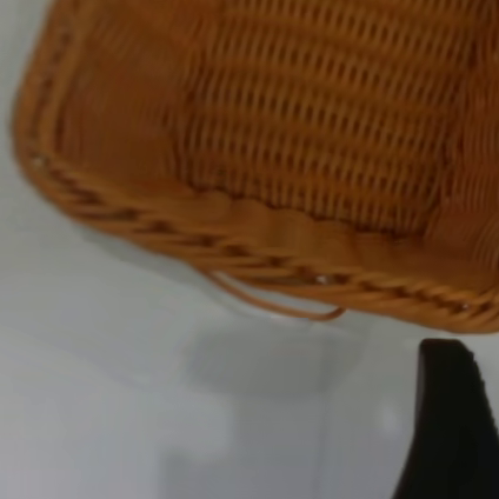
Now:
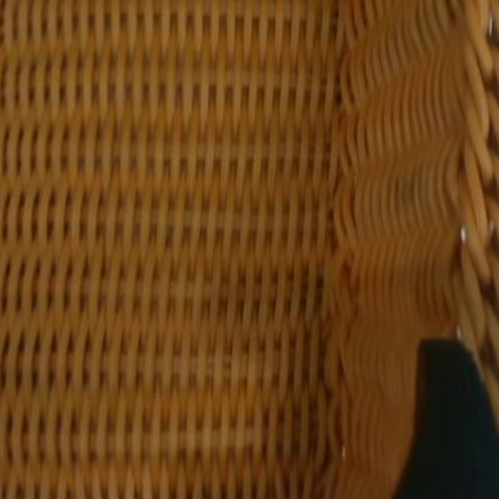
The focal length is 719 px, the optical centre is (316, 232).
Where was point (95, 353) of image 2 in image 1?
[293, 94]
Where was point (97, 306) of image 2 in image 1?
[301, 63]
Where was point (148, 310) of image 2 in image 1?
[334, 75]
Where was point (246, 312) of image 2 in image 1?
[401, 95]
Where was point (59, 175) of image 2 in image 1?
out of view
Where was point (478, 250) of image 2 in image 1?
out of view
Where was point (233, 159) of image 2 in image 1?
out of view
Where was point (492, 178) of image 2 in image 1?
out of view
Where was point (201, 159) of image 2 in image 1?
out of view
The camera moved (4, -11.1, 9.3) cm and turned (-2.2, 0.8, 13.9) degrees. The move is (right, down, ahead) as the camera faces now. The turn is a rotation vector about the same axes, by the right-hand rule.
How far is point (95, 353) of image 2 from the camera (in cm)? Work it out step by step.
Same point in image 1: (293, 94)
Lens distortion: small
Without the rotation = (293, 94) rotated by (2.2, -0.8, -13.9) degrees = (247, 76)
Parallax in y = 76 - 353 = -277 px
Pixels from centre = 76 - 232 = -156 px
Depth = (focal length * move down - pixels from centre * move ahead) / parallax = (719 * (-11.1) - (-156) * 9.3) / (-277) = (-7980.9 - (-1450.8)) / (-277) = -6530.1 / (-277) = 23.6 cm
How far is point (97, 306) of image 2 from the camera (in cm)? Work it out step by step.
Same point in image 1: (301, 63)
Lens distortion: small
Without the rotation = (301, 63) rotated by (2.2, -0.8, -13.9) degrees = (247, 44)
Parallax in y = 44 - 306 = -262 px
Pixels from centre = 44 - 232 = -188 px
Depth = (focal length * move down - pixels from centre * move ahead) / parallax = (719 * (-11.1) - (-188) * 9.3) / (-262) = (-7980.9 - (-1748.4)) / (-262) = -6232.5 / (-262) = 23.8 cm
